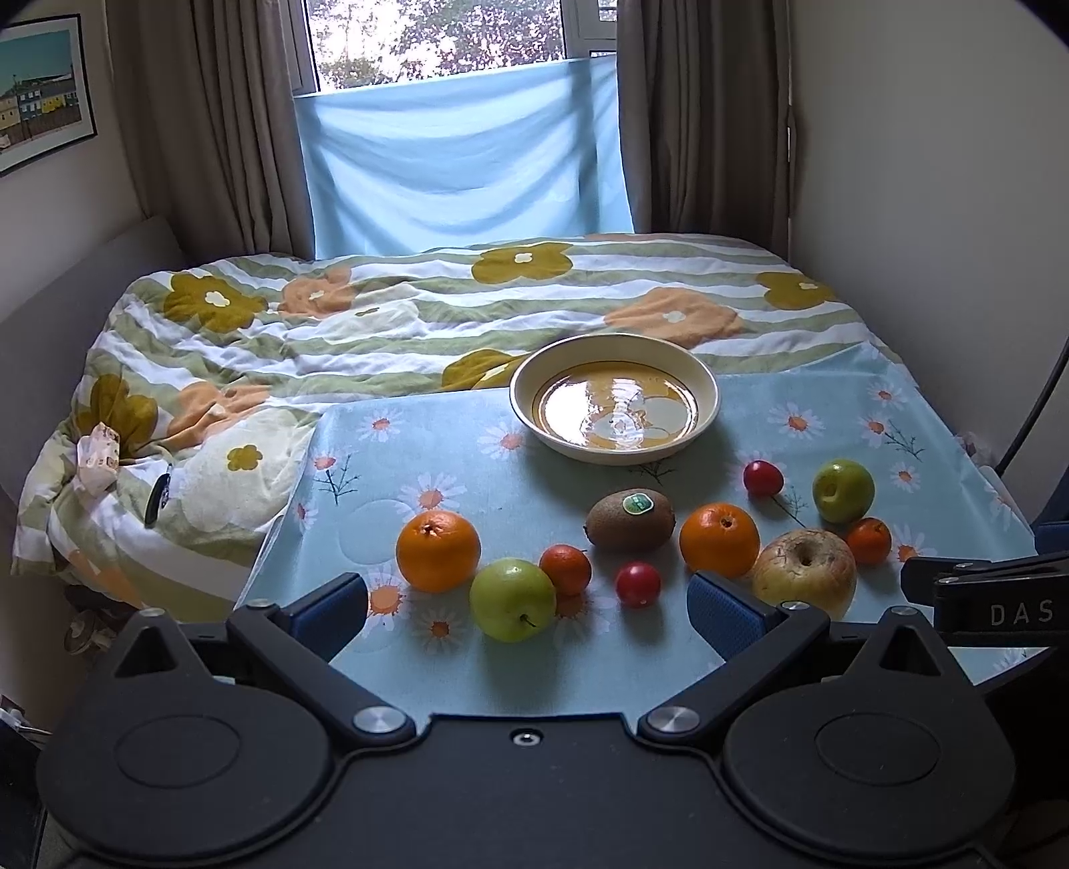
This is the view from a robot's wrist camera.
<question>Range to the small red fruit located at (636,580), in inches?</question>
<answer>13</answer>
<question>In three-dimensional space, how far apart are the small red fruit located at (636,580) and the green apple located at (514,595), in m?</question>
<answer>0.08</answer>
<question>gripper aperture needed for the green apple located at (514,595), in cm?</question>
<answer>5</answer>
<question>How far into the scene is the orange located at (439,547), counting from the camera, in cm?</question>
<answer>33</answer>
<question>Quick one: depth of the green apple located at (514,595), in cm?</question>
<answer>30</answer>
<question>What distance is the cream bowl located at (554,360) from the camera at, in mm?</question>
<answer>529</answer>
